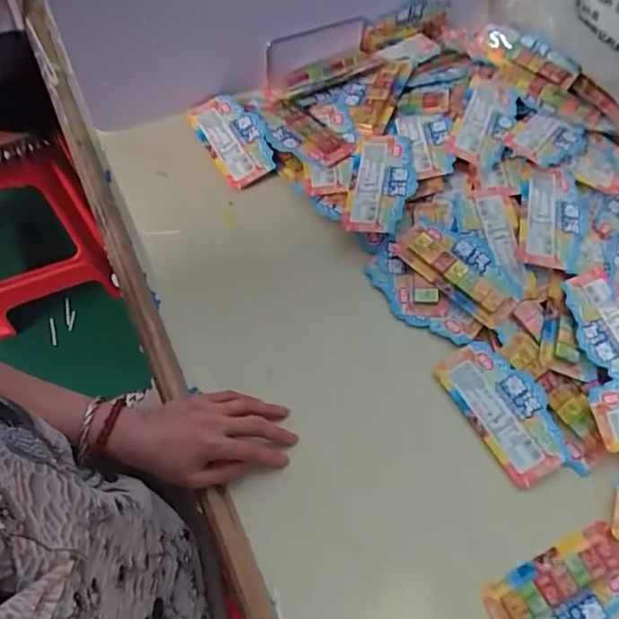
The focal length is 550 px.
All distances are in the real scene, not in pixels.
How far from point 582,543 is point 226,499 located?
33.8 cm

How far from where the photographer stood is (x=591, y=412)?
1.807 feet

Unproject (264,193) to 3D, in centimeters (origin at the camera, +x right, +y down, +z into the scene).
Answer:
(-5.7, -14.7, 69.3)

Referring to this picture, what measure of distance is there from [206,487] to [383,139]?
46.8 cm

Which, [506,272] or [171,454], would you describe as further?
[506,272]

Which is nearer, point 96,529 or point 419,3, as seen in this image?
point 96,529

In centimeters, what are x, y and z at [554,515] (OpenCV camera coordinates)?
(23.6, 19.8, 52.6)

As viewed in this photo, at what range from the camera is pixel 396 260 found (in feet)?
2.110

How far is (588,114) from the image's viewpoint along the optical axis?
72.6cm

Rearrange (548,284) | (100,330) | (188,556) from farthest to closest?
(100,330)
(548,284)
(188,556)

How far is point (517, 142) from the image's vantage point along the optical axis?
0.673 metres

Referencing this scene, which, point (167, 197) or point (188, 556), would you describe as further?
point (167, 197)

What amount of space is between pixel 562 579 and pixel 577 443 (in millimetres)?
131

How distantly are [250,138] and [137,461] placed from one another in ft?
1.419

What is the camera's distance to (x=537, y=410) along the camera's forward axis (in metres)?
0.560

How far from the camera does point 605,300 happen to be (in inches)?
23.61

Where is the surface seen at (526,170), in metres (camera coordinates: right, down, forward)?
(0.266, -0.170, 0.673)

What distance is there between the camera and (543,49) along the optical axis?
29.64 inches

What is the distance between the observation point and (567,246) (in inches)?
24.74

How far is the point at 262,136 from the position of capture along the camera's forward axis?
0.715 metres

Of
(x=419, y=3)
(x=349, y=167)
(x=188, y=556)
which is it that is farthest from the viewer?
(x=419, y=3)

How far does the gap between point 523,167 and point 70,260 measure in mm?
908

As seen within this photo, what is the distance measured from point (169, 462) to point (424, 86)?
58.3cm
